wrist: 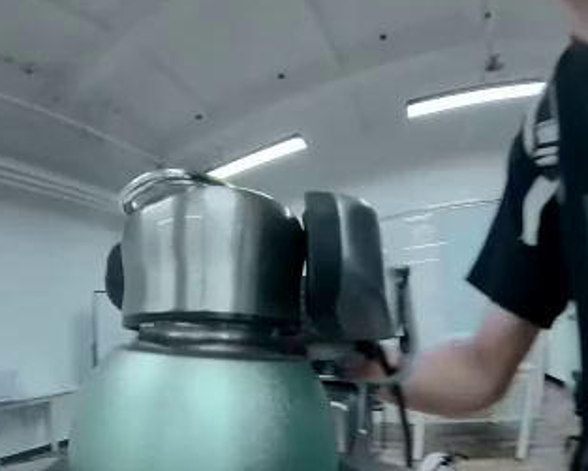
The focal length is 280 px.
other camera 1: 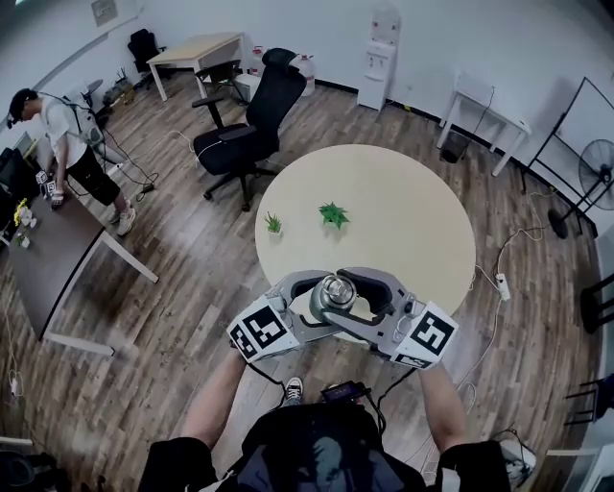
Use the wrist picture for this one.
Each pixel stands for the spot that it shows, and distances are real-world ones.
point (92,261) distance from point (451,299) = 4.29 m
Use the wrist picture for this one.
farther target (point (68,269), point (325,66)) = point (325,66)
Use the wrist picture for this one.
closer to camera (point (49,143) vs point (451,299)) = point (49,143)
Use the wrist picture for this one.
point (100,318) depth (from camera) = 2.37 m
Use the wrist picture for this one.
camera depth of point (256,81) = 3.07 m
